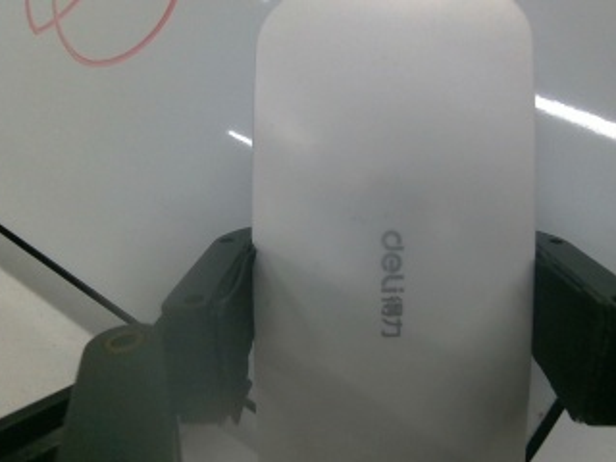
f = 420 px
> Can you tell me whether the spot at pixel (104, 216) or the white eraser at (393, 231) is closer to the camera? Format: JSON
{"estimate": "white eraser at (393, 231)"}
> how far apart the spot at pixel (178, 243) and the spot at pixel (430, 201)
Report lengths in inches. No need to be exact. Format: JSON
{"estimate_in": 4}
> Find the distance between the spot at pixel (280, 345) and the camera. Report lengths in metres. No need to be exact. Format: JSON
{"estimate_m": 0.09}
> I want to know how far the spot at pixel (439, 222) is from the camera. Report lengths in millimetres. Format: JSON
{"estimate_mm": 82}
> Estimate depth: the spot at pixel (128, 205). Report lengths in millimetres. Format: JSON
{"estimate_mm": 150}
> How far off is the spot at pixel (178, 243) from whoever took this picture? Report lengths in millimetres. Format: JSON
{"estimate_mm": 143}
